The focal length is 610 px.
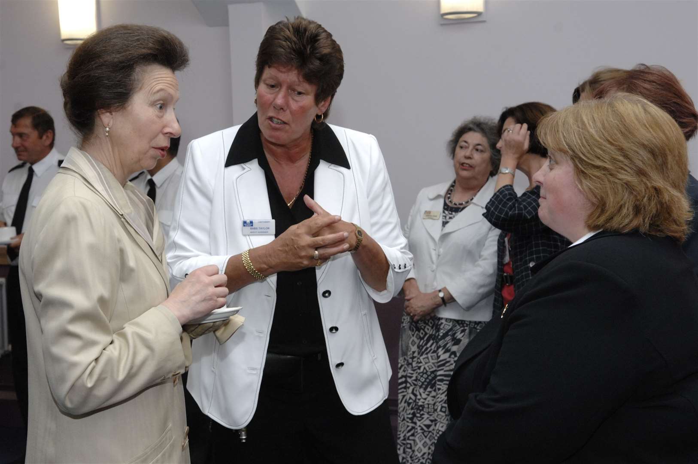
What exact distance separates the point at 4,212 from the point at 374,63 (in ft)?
9.54

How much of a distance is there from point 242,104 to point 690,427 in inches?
160

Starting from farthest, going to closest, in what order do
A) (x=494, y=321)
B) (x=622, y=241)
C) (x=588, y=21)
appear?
(x=588, y=21), (x=494, y=321), (x=622, y=241)

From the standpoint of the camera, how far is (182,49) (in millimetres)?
1508

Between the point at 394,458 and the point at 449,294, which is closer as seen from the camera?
the point at 394,458

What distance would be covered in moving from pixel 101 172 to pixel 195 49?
160 inches

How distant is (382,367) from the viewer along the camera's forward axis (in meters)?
1.89

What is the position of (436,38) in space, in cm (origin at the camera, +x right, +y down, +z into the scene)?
(67, -149, 471)

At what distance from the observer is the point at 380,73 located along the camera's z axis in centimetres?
480

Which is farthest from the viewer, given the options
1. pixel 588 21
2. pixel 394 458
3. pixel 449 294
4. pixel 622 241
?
pixel 588 21

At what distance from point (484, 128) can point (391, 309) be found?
156 centimetres

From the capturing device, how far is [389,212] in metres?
1.95

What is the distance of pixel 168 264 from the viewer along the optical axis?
1815mm

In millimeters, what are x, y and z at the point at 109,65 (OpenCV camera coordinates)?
(-519, -360, 1332)

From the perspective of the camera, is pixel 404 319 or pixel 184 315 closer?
pixel 184 315

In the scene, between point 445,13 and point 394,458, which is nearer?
point 394,458

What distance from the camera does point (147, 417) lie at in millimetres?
1335

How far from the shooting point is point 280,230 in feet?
6.02

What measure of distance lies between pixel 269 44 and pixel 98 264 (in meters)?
0.92

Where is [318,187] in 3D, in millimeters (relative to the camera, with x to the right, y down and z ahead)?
(-93, -135, 1878)

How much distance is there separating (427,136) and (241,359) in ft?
11.1

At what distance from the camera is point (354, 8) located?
4.77 m

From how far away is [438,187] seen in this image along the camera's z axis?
346cm
